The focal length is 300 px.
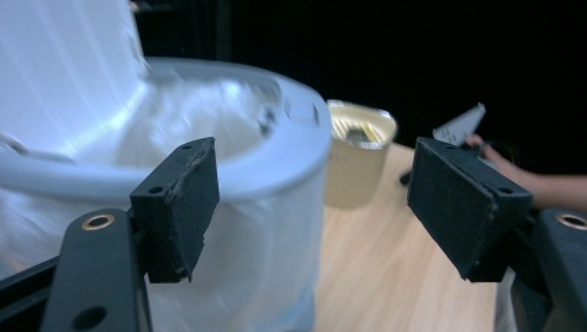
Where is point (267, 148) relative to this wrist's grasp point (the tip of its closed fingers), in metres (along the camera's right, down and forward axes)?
(-0.018, -0.005, 0.053)

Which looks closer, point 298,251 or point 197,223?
point 197,223

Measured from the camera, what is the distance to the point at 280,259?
0.172m

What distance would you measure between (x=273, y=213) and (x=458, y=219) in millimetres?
88

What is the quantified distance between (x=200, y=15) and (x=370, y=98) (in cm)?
122.2

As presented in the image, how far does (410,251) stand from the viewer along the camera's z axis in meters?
0.438

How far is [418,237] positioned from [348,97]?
0.857 meters

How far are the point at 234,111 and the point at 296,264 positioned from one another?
150mm

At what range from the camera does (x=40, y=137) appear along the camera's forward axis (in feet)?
0.552

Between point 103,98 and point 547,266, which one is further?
point 103,98

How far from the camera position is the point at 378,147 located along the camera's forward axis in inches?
17.32

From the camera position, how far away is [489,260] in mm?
75

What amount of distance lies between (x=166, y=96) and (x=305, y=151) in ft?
0.572

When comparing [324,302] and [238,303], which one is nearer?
[238,303]

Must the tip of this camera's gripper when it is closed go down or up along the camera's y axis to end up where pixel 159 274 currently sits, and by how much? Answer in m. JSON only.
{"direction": "down", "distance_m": 0.033}

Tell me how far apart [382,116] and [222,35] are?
1379 millimetres

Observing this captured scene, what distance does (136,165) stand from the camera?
256mm

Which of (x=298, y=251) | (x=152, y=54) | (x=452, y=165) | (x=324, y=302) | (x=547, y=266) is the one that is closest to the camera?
(x=547, y=266)

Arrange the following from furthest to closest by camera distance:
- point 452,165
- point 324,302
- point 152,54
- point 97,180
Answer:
1. point 152,54
2. point 324,302
3. point 97,180
4. point 452,165

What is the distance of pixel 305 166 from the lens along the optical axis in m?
0.155

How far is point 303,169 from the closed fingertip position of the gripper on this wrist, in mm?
46

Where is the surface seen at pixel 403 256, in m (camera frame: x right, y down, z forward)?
(0.156, 0.129, 0.427)

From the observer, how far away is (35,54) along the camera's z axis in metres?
0.169

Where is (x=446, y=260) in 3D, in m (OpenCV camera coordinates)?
(0.218, 0.135, 0.427)

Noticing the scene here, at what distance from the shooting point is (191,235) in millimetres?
83

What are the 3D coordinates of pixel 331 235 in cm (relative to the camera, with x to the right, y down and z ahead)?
(5.6, 10.4, 44.9)

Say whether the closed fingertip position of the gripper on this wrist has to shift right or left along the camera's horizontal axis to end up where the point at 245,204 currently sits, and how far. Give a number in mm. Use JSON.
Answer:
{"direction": "left", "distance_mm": 27}
